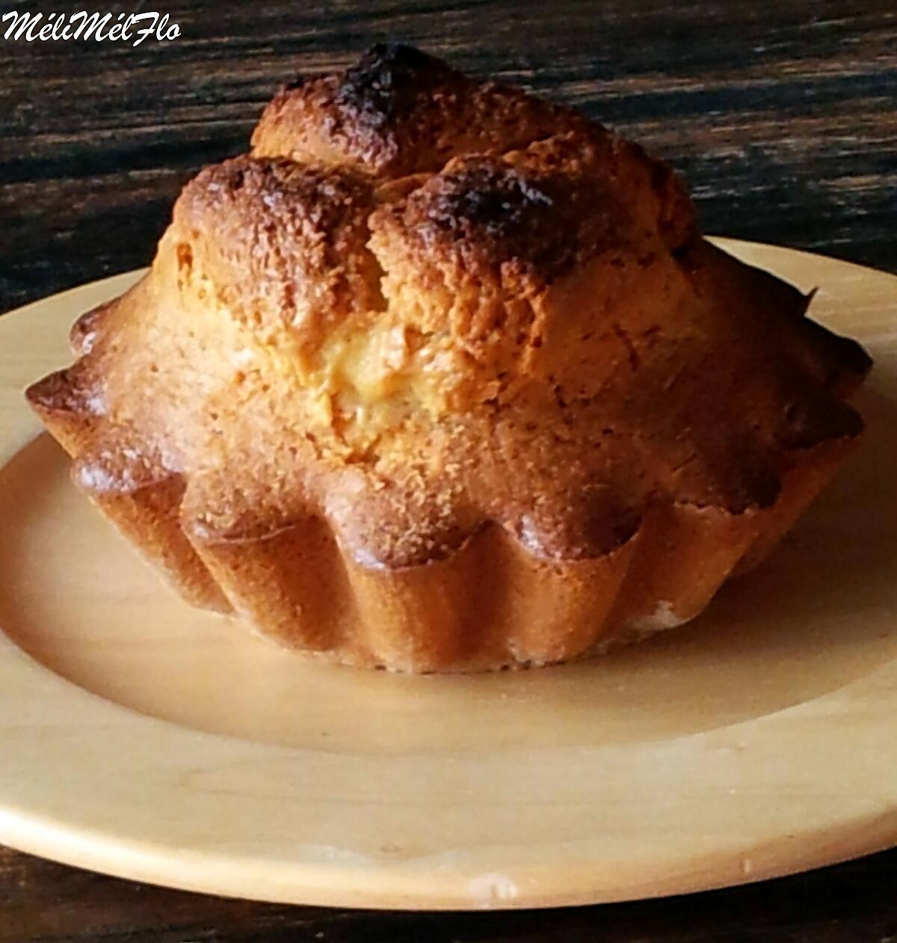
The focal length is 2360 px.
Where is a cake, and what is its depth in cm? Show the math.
Position in the image: (451, 385)
Endpoints: (28, 390), (858, 419)
Apparent size = √((858 - 28)² + (419 - 390)²) = 831 px
Actual size ≈ 16.5 cm
Distance = focal length × actual size / apparent size = 2360 × 16.5 / 831 = 46.9 cm
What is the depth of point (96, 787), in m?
0.43
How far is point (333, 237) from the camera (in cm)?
45.9
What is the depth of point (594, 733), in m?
0.46
